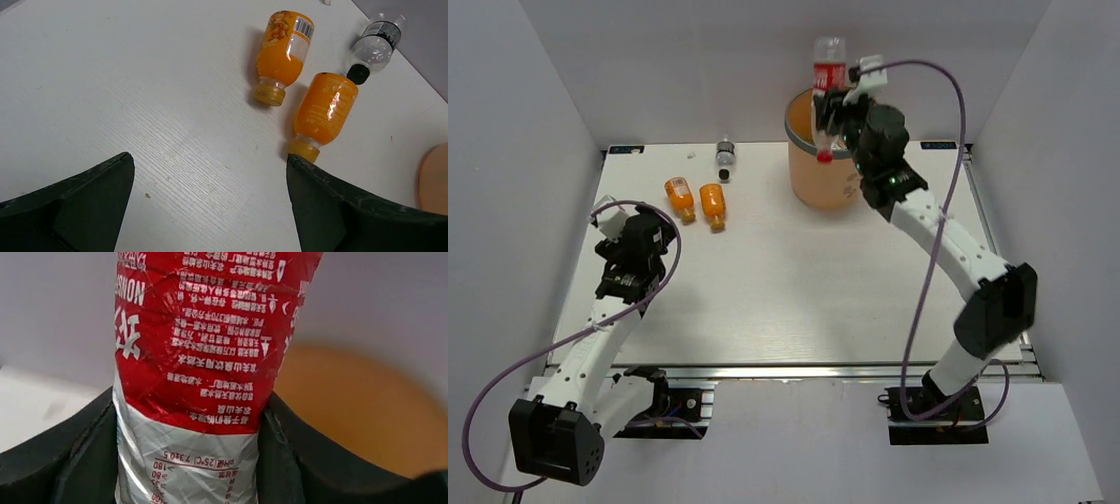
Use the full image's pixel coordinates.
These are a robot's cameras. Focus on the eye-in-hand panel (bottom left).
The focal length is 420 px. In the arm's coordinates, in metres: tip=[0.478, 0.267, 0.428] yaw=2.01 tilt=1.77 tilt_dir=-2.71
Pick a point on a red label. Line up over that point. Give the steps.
Red label: at (206, 340)
Spot straight below the gripper: (191, 393)
Offset right in the picture ≈ 0.009 m
Offset up in the picture ≈ -0.028 m (measured parallel to the ground, though from here the point appears above the landing spot)
Picture right, in the arm's axes = (cos(yaw), sin(yaw)) = (cos(2.01), sin(2.01)) = (-0.425, 0.905)
Picture up, in the arm's axes = (-sin(yaw), cos(yaw)) = (-0.905, -0.425)
Move = offset right × picture right + offset up × picture up = 0.009 × (-0.425, 0.905) + (-0.028) × (-0.905, -0.425) = (0.022, 0.020) m
New position = tip + move = (0.478, 0.267) + (0.022, 0.020) = (0.500, 0.287) m
Length of the move = √(0.022² + 0.020²) = 0.030 m
Lined up before moving (within 0.02 m)? 0.030 ≥ 0.02, so no
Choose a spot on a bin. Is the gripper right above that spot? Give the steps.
Bin: at (370, 404)
Spot straight below the gripper: (191, 393)
Offset right in the picture ≈ 0.153 m
Offset up in the picture ≈ 0.179 m (measured parallel to the ground, though from here the point appears below the landing spot)
Picture right, in the arm's axes = (cos(yaw), sin(yaw)) = (cos(2.01), sin(2.01)) = (-0.425, 0.905)
Picture up, in the arm's axes = (-sin(yaw), cos(yaw)) = (-0.905, -0.425)
Move = offset right × picture right + offset up × picture up = 0.153 × (-0.425, 0.905) + 0.179 × (-0.905, -0.425) = (-0.227, 0.062) m
New position = tip + move = (0.478, 0.267) + (-0.227, 0.062) = (0.251, 0.329) m
Length of the move = √((-0.227)² + 0.062²) = 0.235 m
Lined up (within 0.02 m)? 0.235 ≥ 0.02, so no
